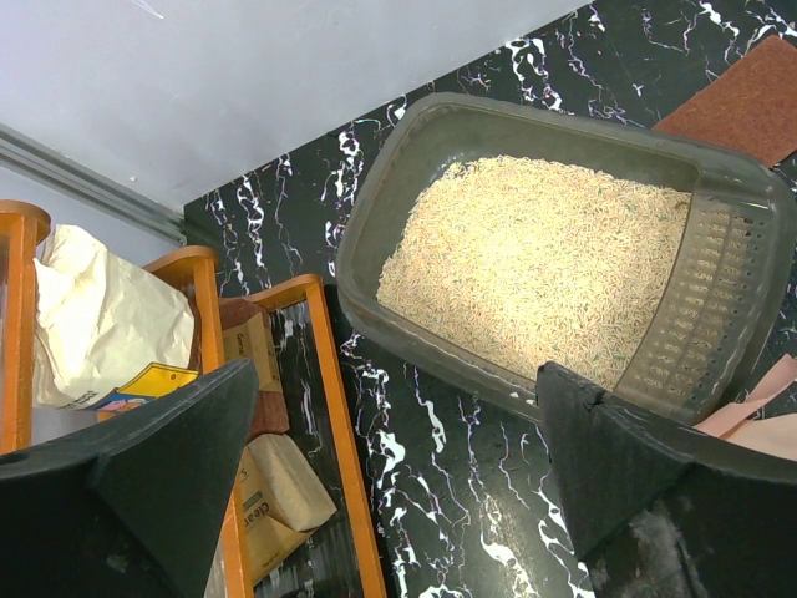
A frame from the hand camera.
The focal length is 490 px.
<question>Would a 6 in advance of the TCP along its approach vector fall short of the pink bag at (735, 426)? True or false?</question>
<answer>False.</answer>
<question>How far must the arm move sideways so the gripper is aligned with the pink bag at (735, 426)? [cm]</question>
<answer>Right by 22.9 cm.</answer>
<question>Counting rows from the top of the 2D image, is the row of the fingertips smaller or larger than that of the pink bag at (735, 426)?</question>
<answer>Smaller.</answer>
